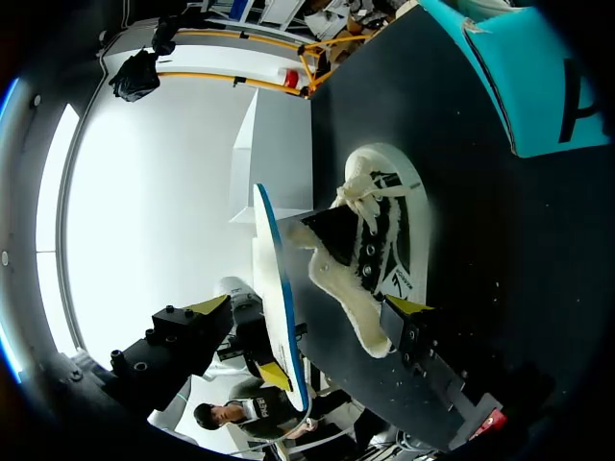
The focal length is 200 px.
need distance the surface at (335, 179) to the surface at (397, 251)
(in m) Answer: Roughly 0.213m.
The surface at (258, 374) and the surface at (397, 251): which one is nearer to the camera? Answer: The surface at (397, 251).
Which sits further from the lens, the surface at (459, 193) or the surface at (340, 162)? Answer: The surface at (340, 162).
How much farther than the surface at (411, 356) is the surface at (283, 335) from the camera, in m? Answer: Roughly 0.078m.
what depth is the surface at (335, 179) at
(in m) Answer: Roughly 0.363m.
